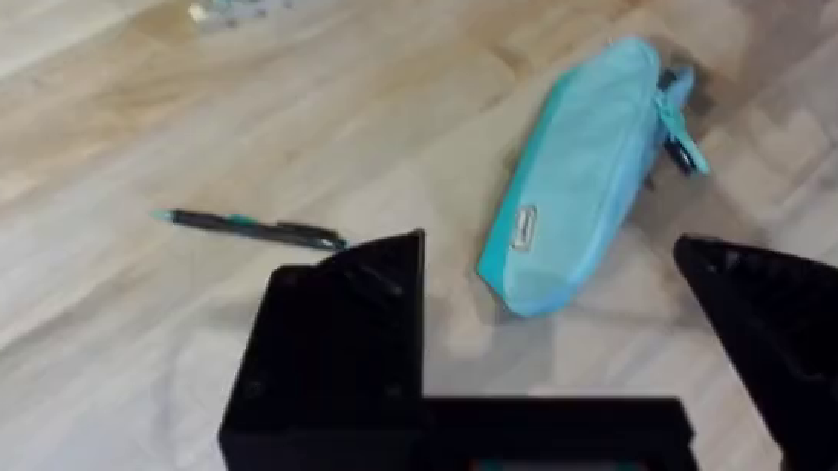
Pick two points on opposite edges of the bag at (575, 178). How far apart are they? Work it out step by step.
Physical span ≈ 22.5 cm
Edges: (477, 271), (692, 71)
Span in pixels = sqrt((692 - 477)^2 + (271 - 71)^2) = 294 px
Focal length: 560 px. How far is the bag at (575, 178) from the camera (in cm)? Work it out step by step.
Distance = focal length * physical span / span in pixels = 560 * 22.5 / 294 = 42.9 cm
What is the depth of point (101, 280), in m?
0.395
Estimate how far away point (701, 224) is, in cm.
48.4
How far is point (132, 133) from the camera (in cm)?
42.7
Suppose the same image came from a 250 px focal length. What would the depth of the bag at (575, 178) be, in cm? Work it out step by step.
Distance = focal length * physical span / span in pixels = 250 * 22.5 / 294 = 19.1 cm
